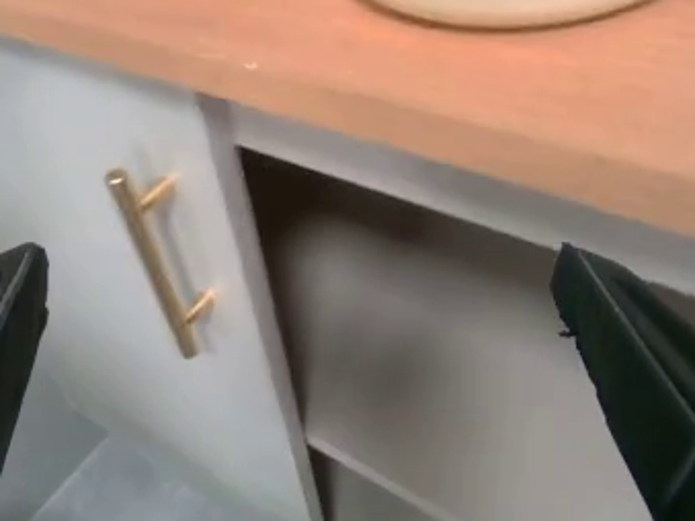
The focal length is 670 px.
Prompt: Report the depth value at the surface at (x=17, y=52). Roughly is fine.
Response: It's about 33 centimeters away.

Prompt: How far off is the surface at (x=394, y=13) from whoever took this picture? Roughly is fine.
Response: Depth: 24 centimeters.

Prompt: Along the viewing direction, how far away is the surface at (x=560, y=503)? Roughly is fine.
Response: Maybe 51 centimeters.

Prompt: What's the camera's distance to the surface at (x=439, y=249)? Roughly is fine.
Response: Roughly 69 centimeters from the viewpoint.

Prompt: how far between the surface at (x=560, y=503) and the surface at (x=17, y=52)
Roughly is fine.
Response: 47 centimeters or so.

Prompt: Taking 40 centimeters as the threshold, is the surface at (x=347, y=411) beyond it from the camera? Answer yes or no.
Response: yes

